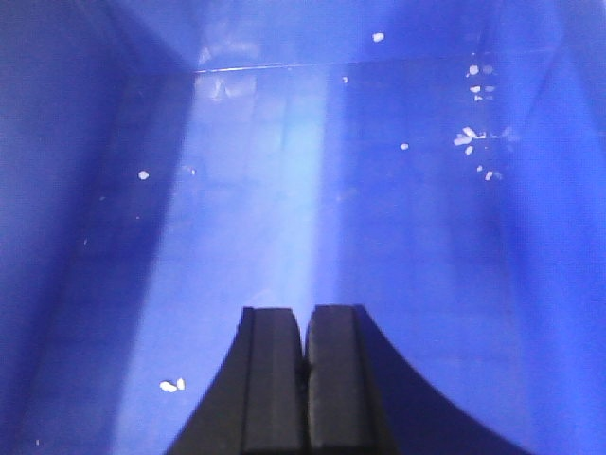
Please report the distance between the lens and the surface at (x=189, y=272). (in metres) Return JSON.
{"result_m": 0.331}
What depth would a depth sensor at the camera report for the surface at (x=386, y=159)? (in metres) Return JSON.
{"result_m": 0.354}
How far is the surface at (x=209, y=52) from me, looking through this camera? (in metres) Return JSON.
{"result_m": 0.406}
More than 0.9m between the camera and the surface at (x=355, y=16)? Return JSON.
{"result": false}
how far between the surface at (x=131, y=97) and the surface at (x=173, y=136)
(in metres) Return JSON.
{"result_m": 0.064}
